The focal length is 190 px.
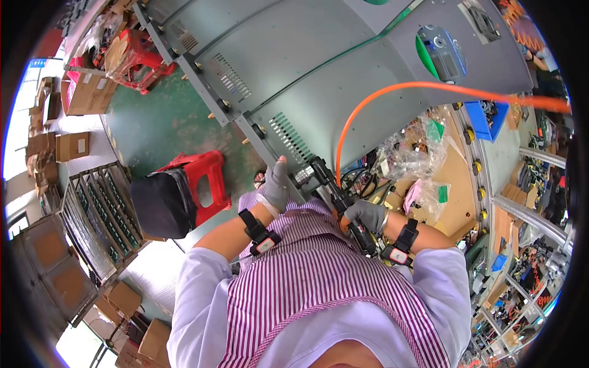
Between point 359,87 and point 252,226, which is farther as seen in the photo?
point 359,87

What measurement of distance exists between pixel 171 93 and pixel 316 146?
1.29 metres

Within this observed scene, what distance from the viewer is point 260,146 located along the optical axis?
0.38m

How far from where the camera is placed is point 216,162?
1.07 metres

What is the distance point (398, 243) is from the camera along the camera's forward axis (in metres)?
0.34

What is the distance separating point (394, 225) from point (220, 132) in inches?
45.39

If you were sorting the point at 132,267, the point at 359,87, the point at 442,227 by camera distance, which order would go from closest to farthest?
the point at 359,87, the point at 442,227, the point at 132,267

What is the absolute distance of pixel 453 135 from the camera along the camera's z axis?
1.672ft

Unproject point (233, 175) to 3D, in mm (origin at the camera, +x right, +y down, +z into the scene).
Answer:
(-410, -41, 1258)

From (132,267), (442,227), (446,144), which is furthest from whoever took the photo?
(132,267)

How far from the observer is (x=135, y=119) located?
1069mm

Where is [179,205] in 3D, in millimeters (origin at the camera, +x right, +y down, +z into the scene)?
(-478, 101, 688)

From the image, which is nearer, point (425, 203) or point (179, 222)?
point (425, 203)

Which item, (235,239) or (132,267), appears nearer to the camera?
(235,239)

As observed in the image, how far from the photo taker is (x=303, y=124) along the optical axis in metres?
0.42

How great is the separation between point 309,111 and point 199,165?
712 millimetres

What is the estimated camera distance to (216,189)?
3.386 feet

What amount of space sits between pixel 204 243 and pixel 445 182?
0.79 metres

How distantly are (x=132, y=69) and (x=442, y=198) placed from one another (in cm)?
217.7

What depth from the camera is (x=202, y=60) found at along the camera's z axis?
0.38 meters

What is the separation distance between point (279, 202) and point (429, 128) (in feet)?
1.59

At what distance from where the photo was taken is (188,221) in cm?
74.1

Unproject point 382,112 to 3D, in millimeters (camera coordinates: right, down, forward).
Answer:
(224, -172, 412)
